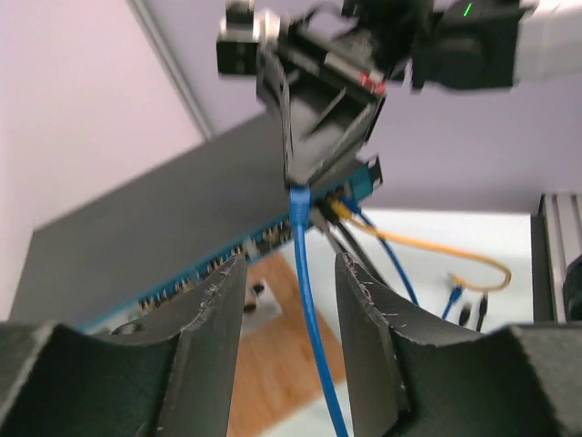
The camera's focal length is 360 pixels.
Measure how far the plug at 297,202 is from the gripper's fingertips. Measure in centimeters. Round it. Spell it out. Eight centimetres.
